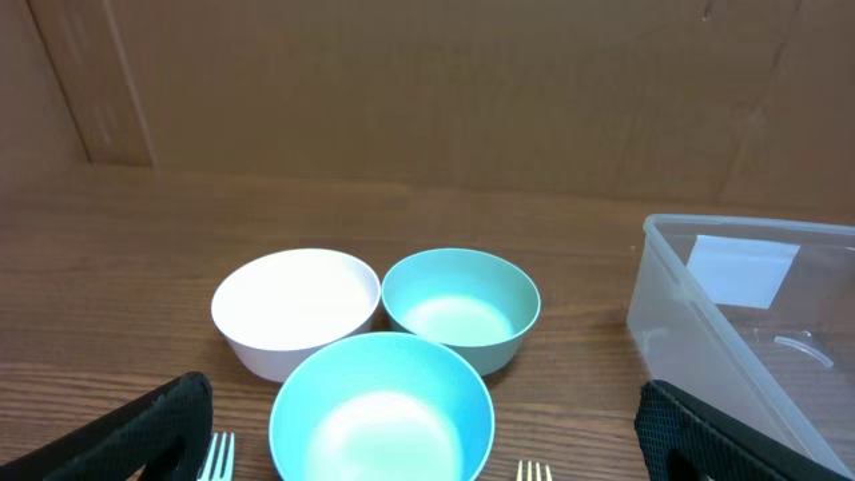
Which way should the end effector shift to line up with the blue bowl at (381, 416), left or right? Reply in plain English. The answer is left.
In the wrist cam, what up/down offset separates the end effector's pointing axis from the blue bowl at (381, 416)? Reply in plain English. 15.1 cm down relative to the gripper axis.
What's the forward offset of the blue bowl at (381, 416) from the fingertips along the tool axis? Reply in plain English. About 13.0 cm.
